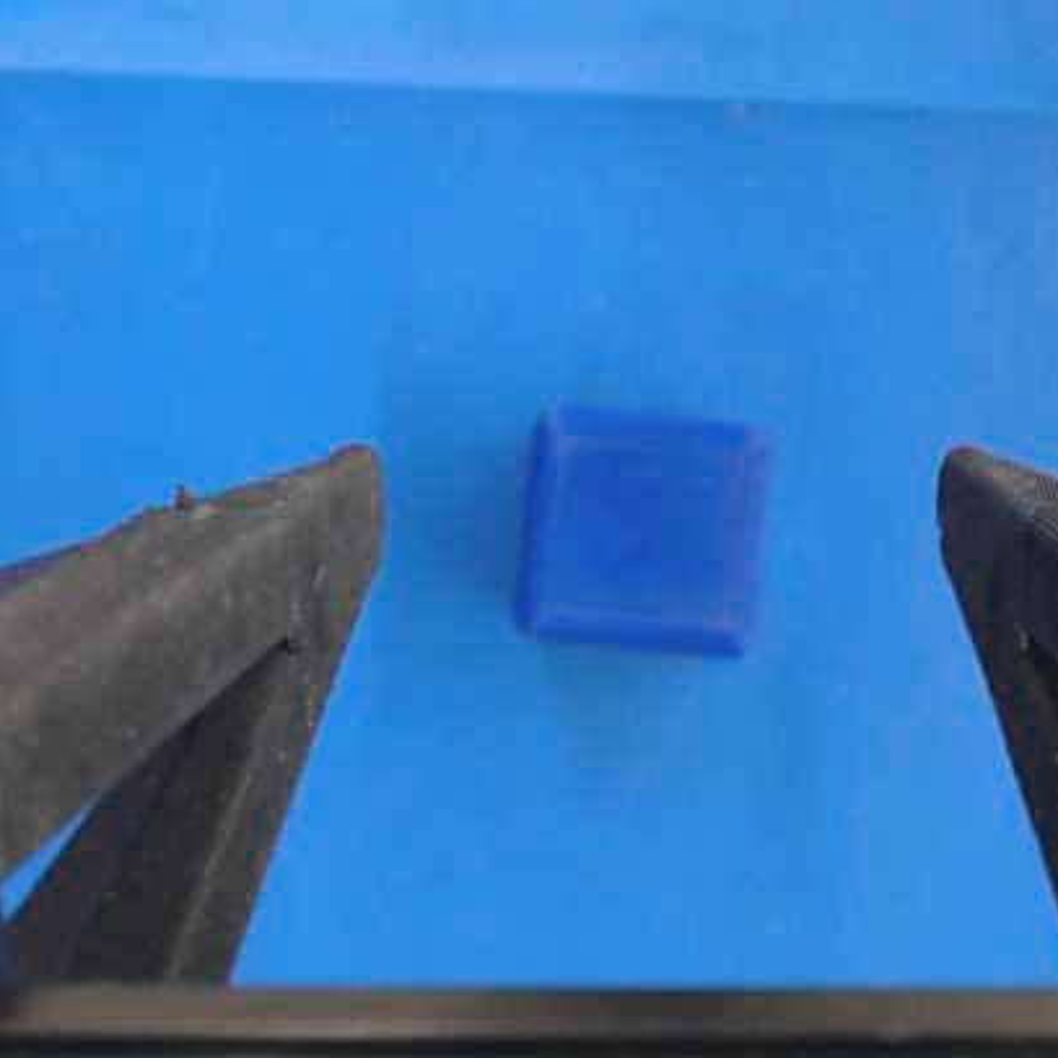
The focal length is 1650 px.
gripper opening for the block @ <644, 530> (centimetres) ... 3.9
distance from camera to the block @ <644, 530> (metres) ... 0.264
